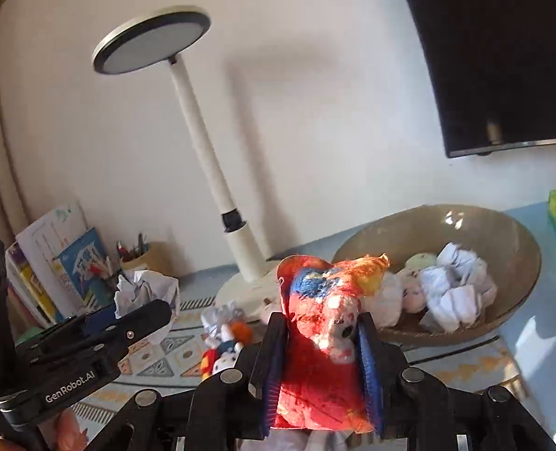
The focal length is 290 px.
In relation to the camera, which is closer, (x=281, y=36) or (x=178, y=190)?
(x=281, y=36)

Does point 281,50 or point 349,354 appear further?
point 281,50

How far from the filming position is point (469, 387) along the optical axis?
20.0 cm

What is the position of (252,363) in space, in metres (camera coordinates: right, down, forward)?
(-0.009, 0.044, 0.085)

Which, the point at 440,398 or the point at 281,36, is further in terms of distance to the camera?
the point at 281,36

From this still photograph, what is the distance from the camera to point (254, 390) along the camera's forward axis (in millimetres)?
71

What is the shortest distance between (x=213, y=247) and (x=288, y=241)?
0.17 m

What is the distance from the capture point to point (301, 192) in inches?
20.46

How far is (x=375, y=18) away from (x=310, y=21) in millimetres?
107

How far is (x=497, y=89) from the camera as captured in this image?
0.939ft

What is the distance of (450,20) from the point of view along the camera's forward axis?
0.27m

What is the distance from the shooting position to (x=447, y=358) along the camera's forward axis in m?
0.24

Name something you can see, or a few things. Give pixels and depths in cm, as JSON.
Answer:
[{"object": "red snack packet", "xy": [321, 355], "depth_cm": 9.9}, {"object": "bowl", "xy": [519, 243], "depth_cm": 26.5}]

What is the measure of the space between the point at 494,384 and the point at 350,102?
0.45 meters

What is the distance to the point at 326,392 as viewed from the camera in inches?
3.67

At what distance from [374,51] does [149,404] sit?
1.673 ft

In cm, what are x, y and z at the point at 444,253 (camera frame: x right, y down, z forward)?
(21.8, 3.5, 33.3)

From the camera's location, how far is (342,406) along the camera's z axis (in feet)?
0.30
